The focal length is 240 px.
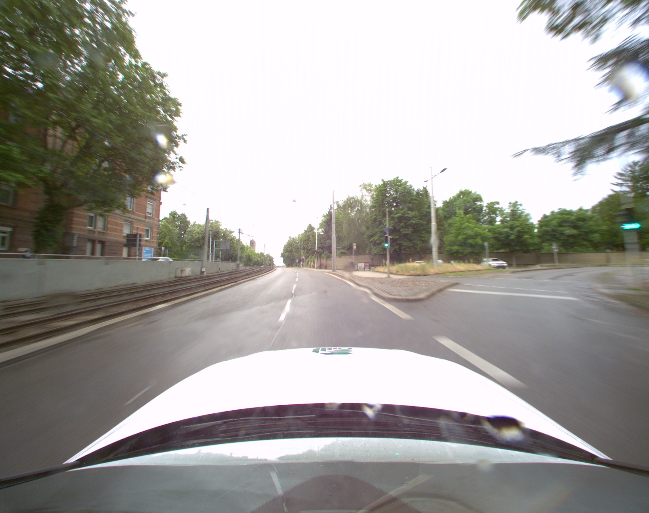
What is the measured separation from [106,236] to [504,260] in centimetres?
4952

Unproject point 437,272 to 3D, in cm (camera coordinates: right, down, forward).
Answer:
(851, 135, 1900)

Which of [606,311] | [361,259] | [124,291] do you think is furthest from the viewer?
[361,259]

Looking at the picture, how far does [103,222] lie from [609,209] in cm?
7057

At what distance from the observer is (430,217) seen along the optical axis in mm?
37045

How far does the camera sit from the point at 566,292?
8806 millimetres

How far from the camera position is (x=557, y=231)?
35944 mm

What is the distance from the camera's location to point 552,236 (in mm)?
34898

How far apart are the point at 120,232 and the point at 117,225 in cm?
94

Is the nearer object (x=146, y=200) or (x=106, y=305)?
(x=106, y=305)

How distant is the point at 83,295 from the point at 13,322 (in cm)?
531

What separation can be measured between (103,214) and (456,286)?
100 feet

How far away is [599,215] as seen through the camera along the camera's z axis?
38.2m

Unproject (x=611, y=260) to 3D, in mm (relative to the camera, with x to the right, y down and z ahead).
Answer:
(41517, 732, 35763)

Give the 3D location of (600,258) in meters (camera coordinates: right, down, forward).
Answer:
(40.61, 0.57, 36.29)

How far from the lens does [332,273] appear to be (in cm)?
2299

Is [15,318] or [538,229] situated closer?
[15,318]

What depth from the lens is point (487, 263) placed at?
25.1 meters

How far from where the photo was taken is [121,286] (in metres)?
14.4

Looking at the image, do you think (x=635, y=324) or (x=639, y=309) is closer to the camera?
(x=635, y=324)

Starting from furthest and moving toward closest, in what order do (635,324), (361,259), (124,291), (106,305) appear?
(361,259)
(124,291)
(106,305)
(635,324)

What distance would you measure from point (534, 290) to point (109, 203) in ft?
101

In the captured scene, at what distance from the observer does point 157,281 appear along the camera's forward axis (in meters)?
18.0
